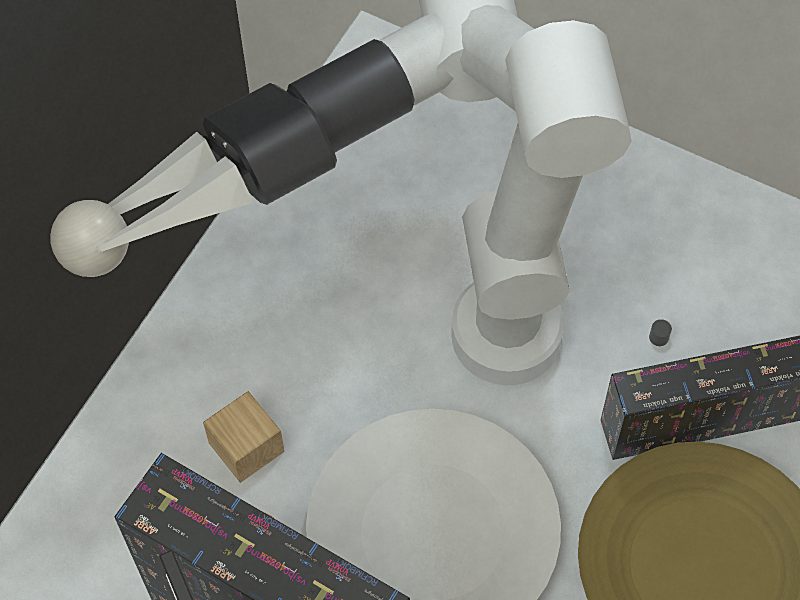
Along the camera's viewing axis, the plate located at (439, 508) is 136 cm out.
Between the cap located at (660, 332) and the ball located at (86, 236), the greater distance from the camera belongs to the cap.
The cube located at (244, 436) appears at a camera distance of 134 cm.
Given pixel (380, 426) and pixel (180, 33), the farther one from the lens is pixel (180, 33).
